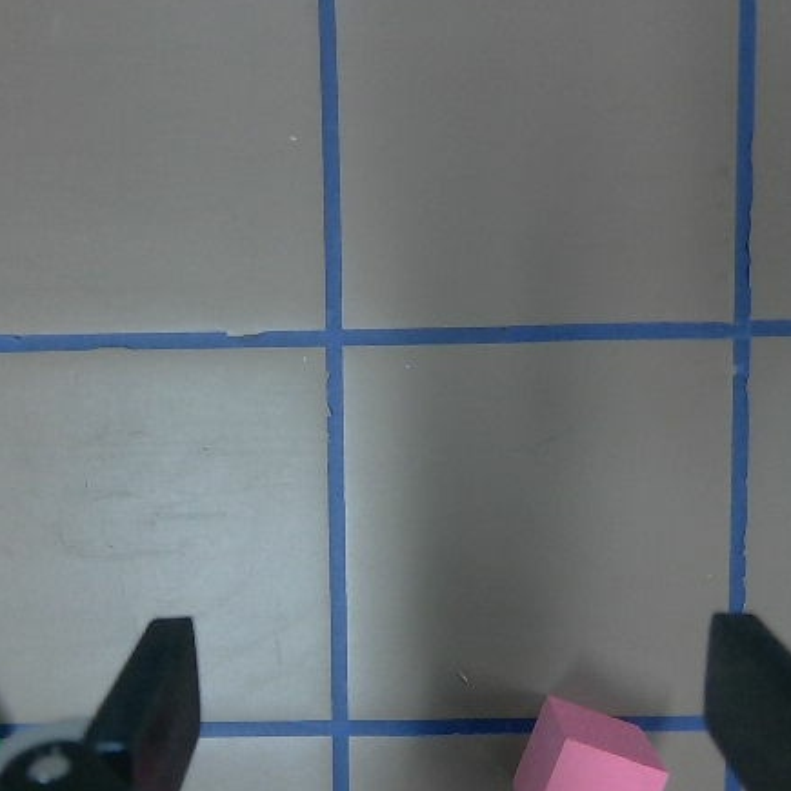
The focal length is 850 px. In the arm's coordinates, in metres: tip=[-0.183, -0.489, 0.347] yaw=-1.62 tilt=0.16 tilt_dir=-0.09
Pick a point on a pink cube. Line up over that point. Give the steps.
Pink cube: pixel (590, 775)
Spot straight below the gripper: (419, 462)
Gap right in the image ≈ 0.088 m
Gap up in the image ≈ -0.166 m
Image right, in the arm's axes = (cos(yaw), sin(yaw)) = (cos(-1.62), sin(-1.62)) = (-0.049, -0.999)
Image up, in the arm's axes = (-sin(yaw), cos(yaw)) = (0.999, -0.049)
Move = gap right * image right + gap up * image up = 0.088 * (-0.049, -0.999) + (-0.166) * (0.999, -0.049) = (-0.170, -0.080) m
Goal = tip + move = (-0.183, -0.489) + (-0.170, -0.080) = (-0.353, -0.569) m
Length of the move = sqrt((-0.170)^2 + (-0.080)^2) = 0.188 m
Lined up before the move (within 0.02 m)? 0.188 >= 0.02, so no
